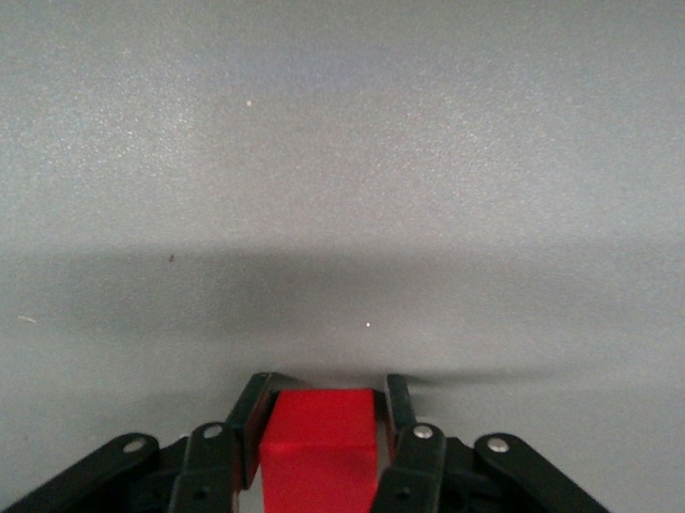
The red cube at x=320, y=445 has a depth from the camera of 0.122 m.
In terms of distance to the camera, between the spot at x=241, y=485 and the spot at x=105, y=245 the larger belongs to the spot at x=105, y=245.
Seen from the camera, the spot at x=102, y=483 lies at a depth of 0.094 m.
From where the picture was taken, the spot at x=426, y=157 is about 0.142 m away.
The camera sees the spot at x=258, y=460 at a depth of 0.137 m.
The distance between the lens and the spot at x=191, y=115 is 0.141 m.
